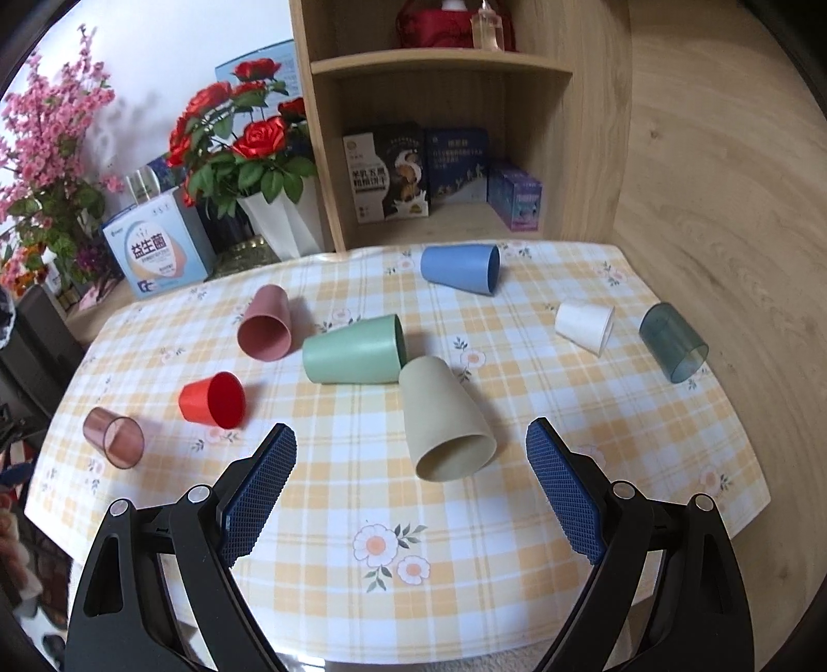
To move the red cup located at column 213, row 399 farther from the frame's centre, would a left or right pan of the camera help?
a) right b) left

a

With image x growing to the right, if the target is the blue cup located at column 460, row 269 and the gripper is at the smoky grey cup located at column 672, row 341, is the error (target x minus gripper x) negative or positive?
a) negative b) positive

a

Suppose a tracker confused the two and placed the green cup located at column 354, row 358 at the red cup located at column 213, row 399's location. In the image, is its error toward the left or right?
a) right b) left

b

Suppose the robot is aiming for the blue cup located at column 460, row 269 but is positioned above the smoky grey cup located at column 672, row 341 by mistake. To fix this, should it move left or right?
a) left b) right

a

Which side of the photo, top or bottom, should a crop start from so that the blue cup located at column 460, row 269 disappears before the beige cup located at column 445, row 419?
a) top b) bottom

a

